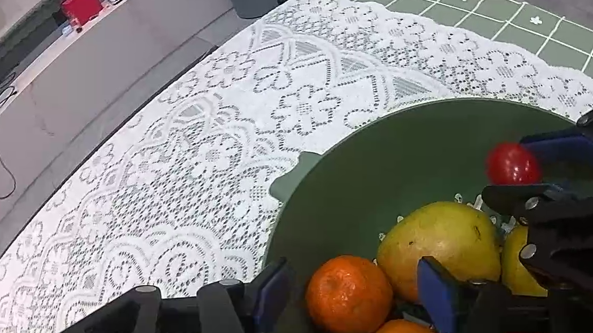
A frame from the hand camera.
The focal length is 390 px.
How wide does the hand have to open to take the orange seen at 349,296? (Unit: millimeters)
44 mm
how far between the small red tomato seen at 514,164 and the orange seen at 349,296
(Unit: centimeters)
10.6 cm
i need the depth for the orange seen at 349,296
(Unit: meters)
0.179 m
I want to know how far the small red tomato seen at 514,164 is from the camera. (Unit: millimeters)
185 mm
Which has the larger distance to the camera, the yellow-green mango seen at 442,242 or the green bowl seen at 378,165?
The green bowl
